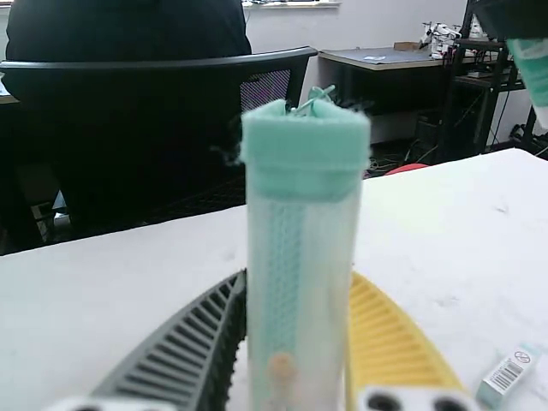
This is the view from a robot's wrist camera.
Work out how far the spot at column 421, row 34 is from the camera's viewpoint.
108.3 inches.

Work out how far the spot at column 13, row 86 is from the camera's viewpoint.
21.2 inches.

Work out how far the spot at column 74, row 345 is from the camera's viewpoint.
13.4 inches.

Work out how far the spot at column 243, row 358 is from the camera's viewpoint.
13.0 inches.

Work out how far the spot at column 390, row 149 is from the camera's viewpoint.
107.1 inches.

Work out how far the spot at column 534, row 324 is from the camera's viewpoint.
13.4 inches.

